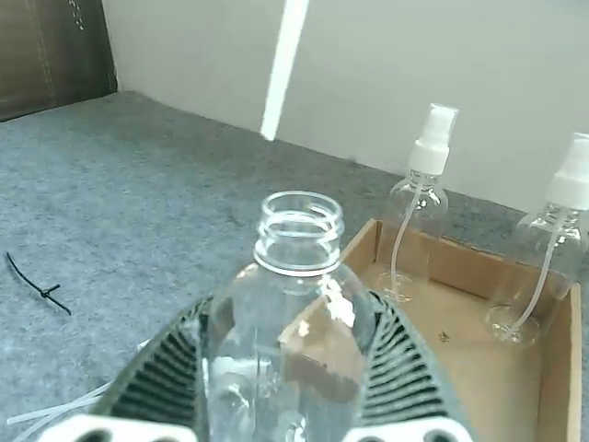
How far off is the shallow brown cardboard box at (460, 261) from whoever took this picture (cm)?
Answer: about 32.4 cm
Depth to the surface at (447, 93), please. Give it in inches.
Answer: about 17.1 in
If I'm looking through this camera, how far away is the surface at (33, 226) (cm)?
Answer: about 38.7 cm
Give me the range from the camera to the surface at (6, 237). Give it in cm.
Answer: about 37.1 cm
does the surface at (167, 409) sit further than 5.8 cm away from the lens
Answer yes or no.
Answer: yes
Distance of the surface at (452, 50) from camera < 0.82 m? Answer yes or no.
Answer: yes
